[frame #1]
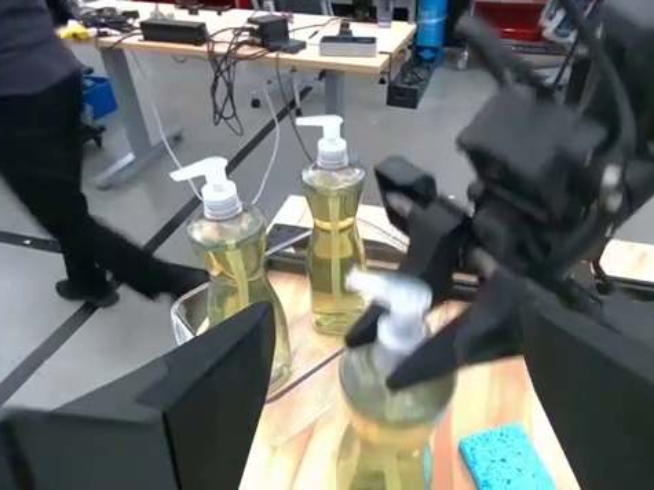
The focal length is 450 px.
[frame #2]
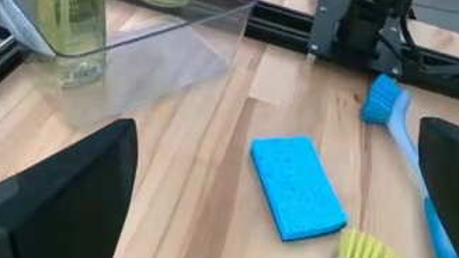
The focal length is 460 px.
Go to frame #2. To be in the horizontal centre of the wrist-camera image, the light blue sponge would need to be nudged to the left.
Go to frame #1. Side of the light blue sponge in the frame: right.
